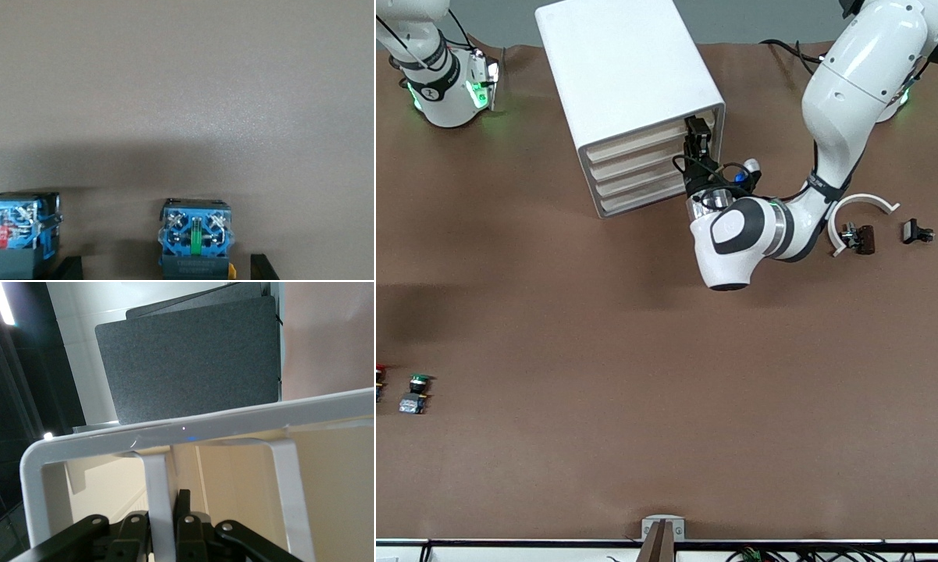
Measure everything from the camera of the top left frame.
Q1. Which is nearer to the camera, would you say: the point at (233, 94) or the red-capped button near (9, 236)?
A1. The red-capped button near (9, 236).

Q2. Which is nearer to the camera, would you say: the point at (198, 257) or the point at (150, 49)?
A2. The point at (198, 257).

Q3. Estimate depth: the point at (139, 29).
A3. 17.1 cm.

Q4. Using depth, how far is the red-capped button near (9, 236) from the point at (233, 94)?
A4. 14.1 cm.

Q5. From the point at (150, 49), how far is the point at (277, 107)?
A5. 8.3 cm.

